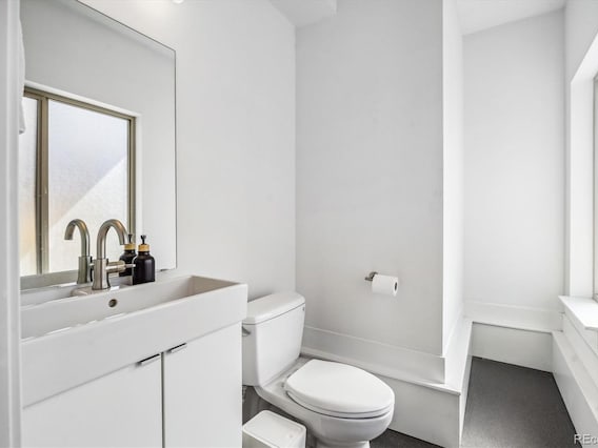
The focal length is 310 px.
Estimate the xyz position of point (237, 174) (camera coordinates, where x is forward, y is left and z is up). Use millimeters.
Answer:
(1655, 322, 263)

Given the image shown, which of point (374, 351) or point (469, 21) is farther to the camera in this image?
point (469, 21)

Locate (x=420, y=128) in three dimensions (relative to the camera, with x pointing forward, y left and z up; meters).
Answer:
(1.68, -0.66, 0.51)

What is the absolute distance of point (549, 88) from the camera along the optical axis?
7.64ft

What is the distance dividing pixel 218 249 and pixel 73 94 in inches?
32.5

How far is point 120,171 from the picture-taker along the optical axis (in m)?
1.18

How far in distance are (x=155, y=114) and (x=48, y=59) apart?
0.35 metres

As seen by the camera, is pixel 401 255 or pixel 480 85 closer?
pixel 401 255

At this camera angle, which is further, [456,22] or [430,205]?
[456,22]

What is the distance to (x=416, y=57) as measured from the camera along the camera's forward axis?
1.69 metres

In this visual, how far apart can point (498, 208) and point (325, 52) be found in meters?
1.82

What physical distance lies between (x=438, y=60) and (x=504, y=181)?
53.7 inches

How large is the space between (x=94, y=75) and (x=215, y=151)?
550 millimetres

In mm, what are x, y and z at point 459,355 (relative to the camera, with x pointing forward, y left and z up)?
(1855, -959, -789)

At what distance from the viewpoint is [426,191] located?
5.48 ft

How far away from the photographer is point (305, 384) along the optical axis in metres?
1.42

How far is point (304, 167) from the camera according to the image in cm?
209

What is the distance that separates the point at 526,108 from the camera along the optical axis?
240 centimetres

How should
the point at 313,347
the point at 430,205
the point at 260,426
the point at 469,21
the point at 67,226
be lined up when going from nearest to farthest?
1. the point at 67,226
2. the point at 260,426
3. the point at 430,205
4. the point at 313,347
5. the point at 469,21

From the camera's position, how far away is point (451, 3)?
189 centimetres

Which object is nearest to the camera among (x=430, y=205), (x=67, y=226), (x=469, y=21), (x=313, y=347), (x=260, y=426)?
(x=67, y=226)

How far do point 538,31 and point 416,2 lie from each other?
54.3 inches

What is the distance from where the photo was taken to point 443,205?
1.64 m
